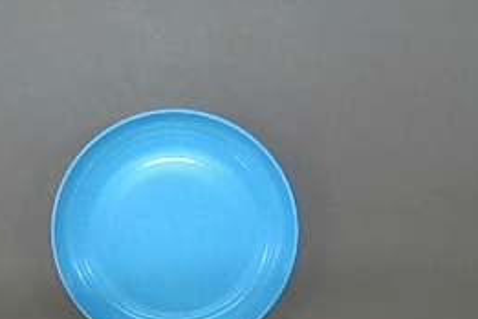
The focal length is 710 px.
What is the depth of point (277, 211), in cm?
57.3
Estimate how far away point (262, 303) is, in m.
0.575
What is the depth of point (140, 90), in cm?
58.1
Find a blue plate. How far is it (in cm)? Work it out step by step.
Location: (174, 222)
Edges: (52, 231), (297, 231)
Size in pixels = 297 - 52 = 245 px
True size ≈ 19.7 cm
Distance = focal length * true size / size in pixels = 710 * 19.7 / 245 = 57.1 cm
